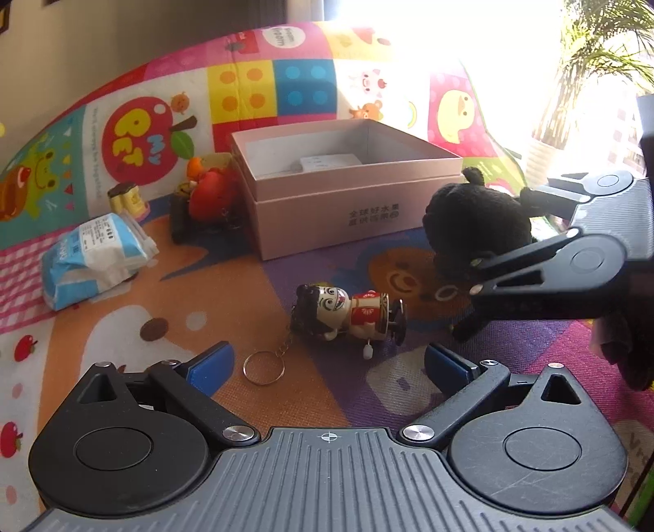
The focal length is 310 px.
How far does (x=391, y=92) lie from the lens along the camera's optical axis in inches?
18.45

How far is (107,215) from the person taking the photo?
0.768 ft

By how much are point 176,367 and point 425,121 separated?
1.940 ft

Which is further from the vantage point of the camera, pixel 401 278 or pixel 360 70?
pixel 360 70

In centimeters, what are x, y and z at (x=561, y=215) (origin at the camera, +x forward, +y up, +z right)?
(16.6, 3.8, 16.5)

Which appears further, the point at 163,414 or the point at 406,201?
the point at 406,201

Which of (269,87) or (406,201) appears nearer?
(406,201)

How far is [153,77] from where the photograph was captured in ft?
1.087

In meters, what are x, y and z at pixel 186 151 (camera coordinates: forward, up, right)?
(0.374, 0.166, -0.198)

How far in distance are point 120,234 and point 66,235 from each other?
0.225ft

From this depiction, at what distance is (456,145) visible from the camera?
570 millimetres

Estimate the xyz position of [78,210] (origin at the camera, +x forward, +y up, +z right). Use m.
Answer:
(0.313, 0.083, -0.345)

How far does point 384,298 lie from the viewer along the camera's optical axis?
0.169 metres

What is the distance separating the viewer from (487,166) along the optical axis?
56.3 centimetres

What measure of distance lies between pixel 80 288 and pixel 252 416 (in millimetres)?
185

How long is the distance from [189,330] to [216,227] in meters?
0.125

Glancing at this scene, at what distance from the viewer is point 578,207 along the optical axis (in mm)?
135

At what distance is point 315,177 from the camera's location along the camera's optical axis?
219 millimetres

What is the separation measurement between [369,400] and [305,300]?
0.065 meters

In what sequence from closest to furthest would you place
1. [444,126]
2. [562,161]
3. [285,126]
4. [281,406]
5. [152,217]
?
1. [281,406]
2. [152,217]
3. [285,126]
4. [444,126]
5. [562,161]

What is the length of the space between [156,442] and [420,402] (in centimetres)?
13.3

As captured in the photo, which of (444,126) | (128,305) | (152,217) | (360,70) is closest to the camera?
(128,305)

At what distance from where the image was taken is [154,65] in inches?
13.40
